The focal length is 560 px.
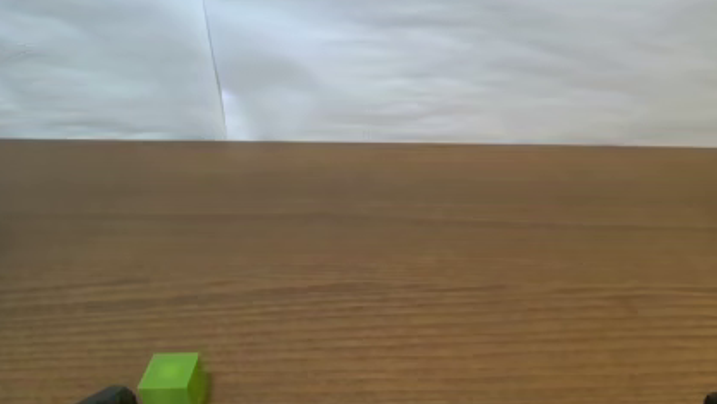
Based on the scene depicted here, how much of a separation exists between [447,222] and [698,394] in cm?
23.5

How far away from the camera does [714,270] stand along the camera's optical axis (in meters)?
0.393

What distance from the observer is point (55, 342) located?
0.373 meters

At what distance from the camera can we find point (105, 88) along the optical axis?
0.648m

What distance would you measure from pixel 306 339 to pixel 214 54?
0.365m

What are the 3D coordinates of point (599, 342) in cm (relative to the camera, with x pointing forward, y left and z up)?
(33.8, -15.4, -9.0)

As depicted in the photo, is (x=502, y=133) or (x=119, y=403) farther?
(x=502, y=133)

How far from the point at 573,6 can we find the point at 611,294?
0.300 m

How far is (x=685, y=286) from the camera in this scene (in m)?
0.380

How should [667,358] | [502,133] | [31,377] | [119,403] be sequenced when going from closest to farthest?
[119,403], [667,358], [31,377], [502,133]

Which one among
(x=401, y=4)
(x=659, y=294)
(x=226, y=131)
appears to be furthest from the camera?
(x=226, y=131)

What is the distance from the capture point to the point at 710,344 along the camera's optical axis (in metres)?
0.329

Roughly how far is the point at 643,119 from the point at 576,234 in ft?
0.703

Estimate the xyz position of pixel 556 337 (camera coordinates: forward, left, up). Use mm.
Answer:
(344, -127, -87)

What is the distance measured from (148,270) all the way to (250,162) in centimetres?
19.1

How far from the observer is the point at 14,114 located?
679 millimetres

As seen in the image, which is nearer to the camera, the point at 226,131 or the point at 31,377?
the point at 31,377

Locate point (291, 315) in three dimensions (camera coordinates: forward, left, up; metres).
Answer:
(0.382, 0.044, -0.077)

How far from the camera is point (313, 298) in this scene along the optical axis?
39.6cm

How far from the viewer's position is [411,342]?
350 mm

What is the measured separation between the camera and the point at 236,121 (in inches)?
25.40

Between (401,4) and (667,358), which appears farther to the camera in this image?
(401,4)

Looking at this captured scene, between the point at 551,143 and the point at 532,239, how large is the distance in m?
0.201
